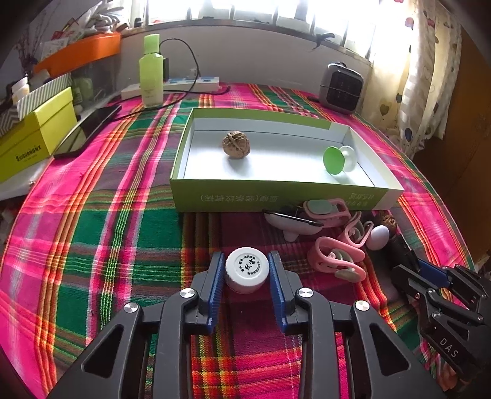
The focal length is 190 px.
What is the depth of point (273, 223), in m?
0.133
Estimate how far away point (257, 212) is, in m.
0.160
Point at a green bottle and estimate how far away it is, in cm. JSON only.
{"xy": [152, 61], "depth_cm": 23.5}
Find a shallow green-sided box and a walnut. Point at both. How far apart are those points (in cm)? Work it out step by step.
Shallow green-sided box: pixel (284, 171), depth ≈ 20.1 cm
Walnut: pixel (236, 144), depth ≈ 18.6 cm
Gap in the image plane ≈ 5.7 cm
Depth gap = 20.1 - 18.6 = 1.5 cm
Distance = sqrt(gap in the image plane^2 + depth gap^2) = sqrt(5.7^2 + 1.5^2) = 5.9 cm
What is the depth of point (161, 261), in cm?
12.2
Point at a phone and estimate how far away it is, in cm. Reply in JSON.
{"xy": [96, 121], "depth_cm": 23.4}
